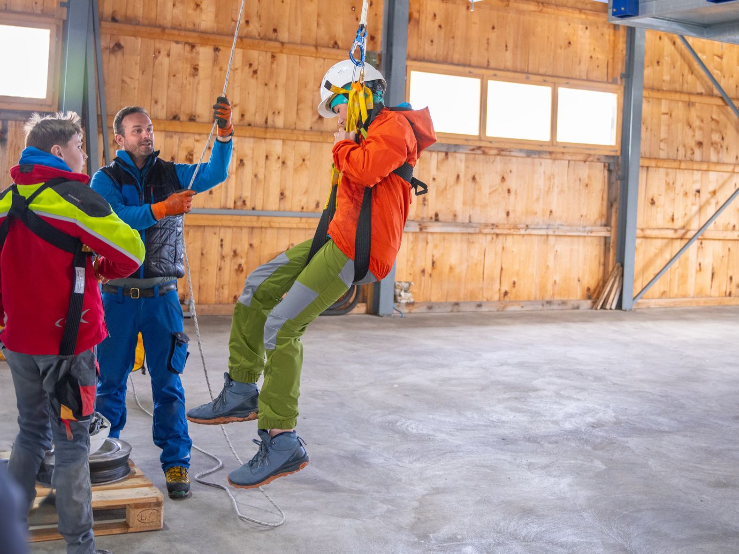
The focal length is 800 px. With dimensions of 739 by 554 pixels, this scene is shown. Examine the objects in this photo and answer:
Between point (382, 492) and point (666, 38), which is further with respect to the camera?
point (666, 38)

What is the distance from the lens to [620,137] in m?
13.4

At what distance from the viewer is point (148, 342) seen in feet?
14.8

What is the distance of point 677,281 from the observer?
46.7ft

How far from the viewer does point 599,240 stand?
13.6 meters

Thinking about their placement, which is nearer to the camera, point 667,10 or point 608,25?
point 667,10

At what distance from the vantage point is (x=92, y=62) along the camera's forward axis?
32.7 feet

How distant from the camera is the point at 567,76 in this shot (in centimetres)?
1298

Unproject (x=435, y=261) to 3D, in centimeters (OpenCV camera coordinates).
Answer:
(102, -23, 1233)

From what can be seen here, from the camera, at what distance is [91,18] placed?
9938 millimetres

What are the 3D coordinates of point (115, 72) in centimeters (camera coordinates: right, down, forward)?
(-323, -260, 1028)

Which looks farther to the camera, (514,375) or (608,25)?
(608,25)

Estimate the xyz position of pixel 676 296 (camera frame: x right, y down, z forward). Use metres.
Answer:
(5.48, 0.35, 14.26)

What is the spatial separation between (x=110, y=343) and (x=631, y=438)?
12.7 feet

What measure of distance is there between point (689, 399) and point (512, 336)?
3.36 m

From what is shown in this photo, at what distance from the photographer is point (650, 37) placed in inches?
534

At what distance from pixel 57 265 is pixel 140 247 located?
0.34m

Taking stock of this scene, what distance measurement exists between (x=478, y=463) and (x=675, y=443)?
1.68m

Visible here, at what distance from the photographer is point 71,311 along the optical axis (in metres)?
3.32

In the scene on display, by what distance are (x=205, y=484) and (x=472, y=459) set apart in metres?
1.80

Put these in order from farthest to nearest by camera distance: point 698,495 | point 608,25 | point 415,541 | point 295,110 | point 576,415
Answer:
point 608,25
point 295,110
point 576,415
point 698,495
point 415,541

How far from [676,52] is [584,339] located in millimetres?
6323

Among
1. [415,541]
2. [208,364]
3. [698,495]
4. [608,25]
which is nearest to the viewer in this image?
[415,541]
